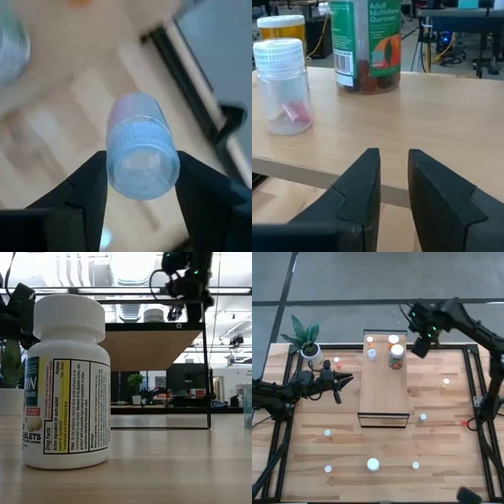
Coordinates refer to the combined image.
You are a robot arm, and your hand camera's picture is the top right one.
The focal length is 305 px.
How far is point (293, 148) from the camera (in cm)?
19.1
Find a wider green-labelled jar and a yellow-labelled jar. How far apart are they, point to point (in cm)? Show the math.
Wider green-labelled jar: at (364, 34), depth ≈ 25.5 cm
Yellow-labelled jar: at (282, 30), depth ≈ 28.3 cm
Difference in the image plane ≈ 7.8 cm
Depth difference = 28.3 - 25.5 = 2.8 cm
Straight-line distance = √(difference in the image plane² + depth difference²) = √(7.8² + 2.8²) = 8.3 cm
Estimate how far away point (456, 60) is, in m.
3.557
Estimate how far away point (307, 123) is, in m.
0.215
